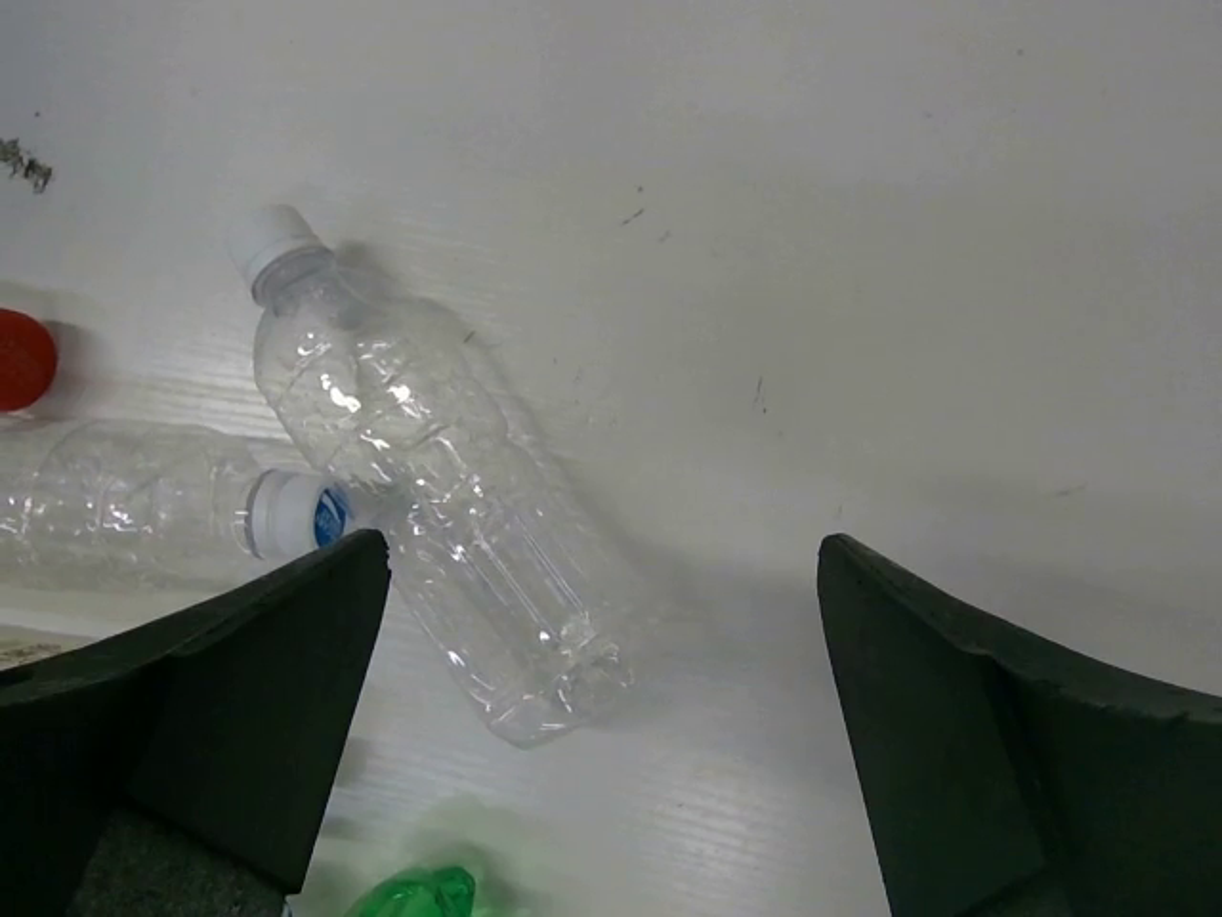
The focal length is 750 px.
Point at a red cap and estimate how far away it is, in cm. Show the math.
Position in the image: (27, 344)
Edges: (28, 318), (28, 405)
Apparent size = 405 − 318 = 87 px
Actual size ≈ 3.5 cm
Depth = focal length × actual size / apparent size = 750 × 3.5 / 87 = 30.2 cm
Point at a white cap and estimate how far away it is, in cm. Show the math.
Position in the image: (270, 234)
Edges: (234, 259), (303, 220)
Apparent size = √((303 − 234)² + (259 − 220)²) = 79 px
Actual size ≈ 2.9 cm
Depth = focal length × actual size / apparent size = 750 × 2.9 / 79 = 27.5 cm
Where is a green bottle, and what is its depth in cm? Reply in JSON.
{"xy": [455, 889], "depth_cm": 27.3}
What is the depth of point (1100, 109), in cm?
28.9
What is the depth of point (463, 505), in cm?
29.6
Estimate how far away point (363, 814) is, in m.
0.295
